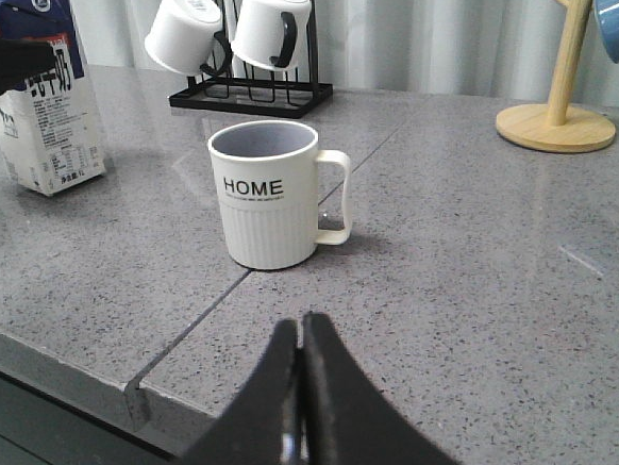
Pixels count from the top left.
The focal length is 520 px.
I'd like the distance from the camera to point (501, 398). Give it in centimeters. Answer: 29.6 cm
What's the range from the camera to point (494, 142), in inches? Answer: 24.0 in
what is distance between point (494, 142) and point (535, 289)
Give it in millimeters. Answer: 281 mm
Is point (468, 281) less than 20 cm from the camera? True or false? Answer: false
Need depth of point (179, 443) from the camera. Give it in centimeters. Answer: 31.7 cm
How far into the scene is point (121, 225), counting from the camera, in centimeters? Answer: 48.6 cm
